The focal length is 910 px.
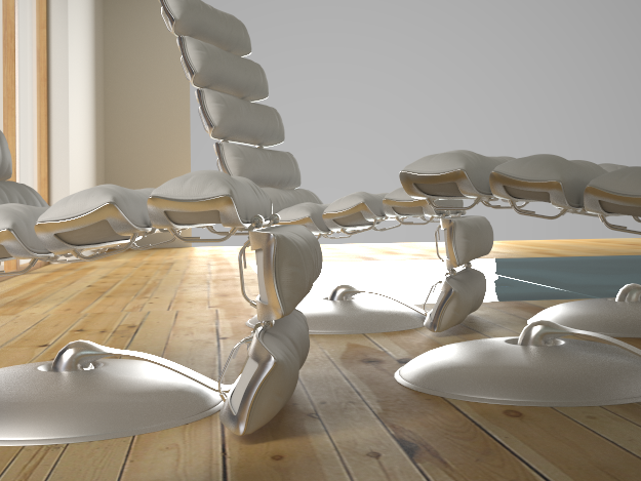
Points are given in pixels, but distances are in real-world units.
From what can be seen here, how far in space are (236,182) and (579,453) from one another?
2.12 feet

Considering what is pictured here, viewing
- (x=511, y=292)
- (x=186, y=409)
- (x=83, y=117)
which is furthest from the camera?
(x=83, y=117)

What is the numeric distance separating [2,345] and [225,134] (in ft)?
2.69

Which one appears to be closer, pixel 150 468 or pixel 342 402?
pixel 150 468

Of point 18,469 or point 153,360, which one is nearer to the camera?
point 18,469

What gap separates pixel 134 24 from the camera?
310 inches

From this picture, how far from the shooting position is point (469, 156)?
1635 mm

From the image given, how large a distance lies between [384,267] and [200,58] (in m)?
2.67

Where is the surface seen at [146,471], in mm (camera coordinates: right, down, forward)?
(-224, 295, 1189)

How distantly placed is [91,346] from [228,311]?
1411mm

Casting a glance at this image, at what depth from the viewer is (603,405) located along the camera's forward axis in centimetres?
152

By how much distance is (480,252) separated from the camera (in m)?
2.50

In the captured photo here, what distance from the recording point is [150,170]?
793 cm

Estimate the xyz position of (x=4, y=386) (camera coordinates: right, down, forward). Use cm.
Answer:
(-51, 23, 148)

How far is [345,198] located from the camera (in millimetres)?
2397

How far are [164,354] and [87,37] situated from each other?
515 cm

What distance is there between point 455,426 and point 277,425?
0.27m

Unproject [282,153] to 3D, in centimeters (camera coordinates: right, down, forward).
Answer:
(-12, -27, 284)

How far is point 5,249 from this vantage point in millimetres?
1345

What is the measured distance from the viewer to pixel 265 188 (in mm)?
2546

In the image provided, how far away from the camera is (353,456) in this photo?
1.24 metres

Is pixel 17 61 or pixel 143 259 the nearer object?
pixel 17 61

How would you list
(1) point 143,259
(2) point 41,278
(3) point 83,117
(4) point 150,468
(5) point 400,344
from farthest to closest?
(3) point 83,117 > (1) point 143,259 > (2) point 41,278 > (5) point 400,344 > (4) point 150,468
